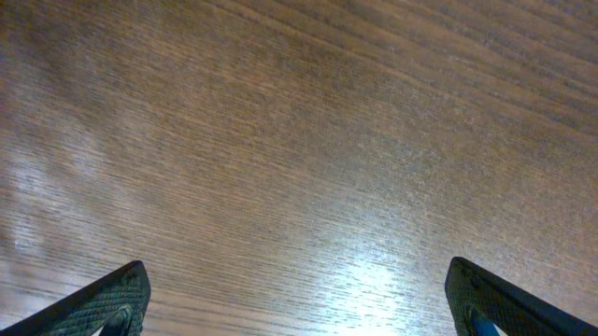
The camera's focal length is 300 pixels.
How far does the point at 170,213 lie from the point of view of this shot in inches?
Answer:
5.6 inches.
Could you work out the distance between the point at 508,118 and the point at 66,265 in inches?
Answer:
8.7 inches.
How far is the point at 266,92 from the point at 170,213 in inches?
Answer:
2.9 inches.
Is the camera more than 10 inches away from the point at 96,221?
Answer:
No.
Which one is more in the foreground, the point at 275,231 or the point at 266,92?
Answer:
The point at 266,92.
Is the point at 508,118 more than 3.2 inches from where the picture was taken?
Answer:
Yes.
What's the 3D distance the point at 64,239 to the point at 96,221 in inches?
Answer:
0.8 inches.
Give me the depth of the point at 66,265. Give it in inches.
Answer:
6.0 inches.
